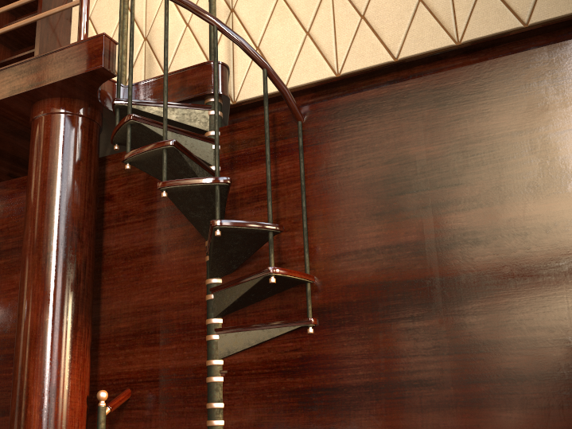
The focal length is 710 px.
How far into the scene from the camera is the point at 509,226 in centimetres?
250

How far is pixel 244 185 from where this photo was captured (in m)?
3.00

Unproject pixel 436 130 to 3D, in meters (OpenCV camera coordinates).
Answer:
(0.57, -0.32, 2.70)

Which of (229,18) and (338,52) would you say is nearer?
(338,52)

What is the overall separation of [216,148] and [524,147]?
1.11 m

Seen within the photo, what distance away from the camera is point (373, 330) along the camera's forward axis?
2.60 m

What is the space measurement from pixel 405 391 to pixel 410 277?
0.40 meters

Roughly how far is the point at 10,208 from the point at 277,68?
5.17 feet

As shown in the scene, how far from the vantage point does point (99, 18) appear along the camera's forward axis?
4.48 meters

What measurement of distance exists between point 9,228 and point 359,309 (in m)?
1.93

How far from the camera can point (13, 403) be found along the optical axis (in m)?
2.75

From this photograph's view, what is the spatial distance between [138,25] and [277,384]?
2581 millimetres

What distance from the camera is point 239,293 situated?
2743mm

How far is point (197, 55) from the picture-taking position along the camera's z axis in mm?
4042

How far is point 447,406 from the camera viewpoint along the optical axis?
2.43 meters

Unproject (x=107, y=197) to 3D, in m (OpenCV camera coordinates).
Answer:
(-0.85, -0.08, 3.31)

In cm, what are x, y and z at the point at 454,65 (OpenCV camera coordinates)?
(81, -72, 346)

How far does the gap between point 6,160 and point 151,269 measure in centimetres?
124

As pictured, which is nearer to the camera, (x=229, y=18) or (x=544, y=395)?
(x=544, y=395)

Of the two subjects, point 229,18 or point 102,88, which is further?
point 229,18

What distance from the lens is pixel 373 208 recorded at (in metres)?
2.73

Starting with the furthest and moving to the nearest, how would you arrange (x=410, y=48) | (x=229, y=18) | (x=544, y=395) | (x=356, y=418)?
1. (x=229, y=18)
2. (x=410, y=48)
3. (x=356, y=418)
4. (x=544, y=395)

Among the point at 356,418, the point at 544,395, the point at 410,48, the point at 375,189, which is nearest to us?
the point at 544,395
